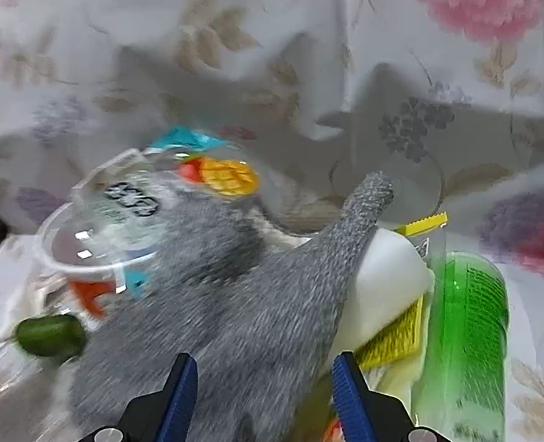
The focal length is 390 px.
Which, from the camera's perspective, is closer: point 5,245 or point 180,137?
point 180,137

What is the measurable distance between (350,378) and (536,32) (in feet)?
0.865

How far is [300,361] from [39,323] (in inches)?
8.26

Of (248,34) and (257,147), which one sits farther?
(257,147)

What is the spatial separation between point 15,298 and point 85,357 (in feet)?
0.633

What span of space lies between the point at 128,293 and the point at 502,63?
0.921 ft

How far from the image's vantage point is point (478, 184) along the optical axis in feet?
0.900

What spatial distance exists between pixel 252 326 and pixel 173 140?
0.181m

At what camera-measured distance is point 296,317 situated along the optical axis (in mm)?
146

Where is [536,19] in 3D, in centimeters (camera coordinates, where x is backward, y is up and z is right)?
(-19.6, 14.9, 18.4)

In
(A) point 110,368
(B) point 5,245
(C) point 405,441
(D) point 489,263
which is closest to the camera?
(C) point 405,441

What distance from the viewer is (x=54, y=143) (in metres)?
0.318

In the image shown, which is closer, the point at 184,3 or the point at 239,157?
the point at 184,3

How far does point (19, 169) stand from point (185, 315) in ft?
1.020

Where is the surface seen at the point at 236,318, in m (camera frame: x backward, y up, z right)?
(-0.158, -0.041, -0.015)

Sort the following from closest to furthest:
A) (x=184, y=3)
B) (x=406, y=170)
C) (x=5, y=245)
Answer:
1. (x=184, y=3)
2. (x=406, y=170)
3. (x=5, y=245)

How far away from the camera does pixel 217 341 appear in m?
0.153

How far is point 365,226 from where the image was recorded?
17.8 cm

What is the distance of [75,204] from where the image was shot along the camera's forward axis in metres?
0.253

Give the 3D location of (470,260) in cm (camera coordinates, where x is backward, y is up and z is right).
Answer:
(-20.5, -2.0, 11.7)

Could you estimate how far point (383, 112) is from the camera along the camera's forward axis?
260 mm

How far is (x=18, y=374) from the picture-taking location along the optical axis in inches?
9.68

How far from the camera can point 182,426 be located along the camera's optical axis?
8.7cm
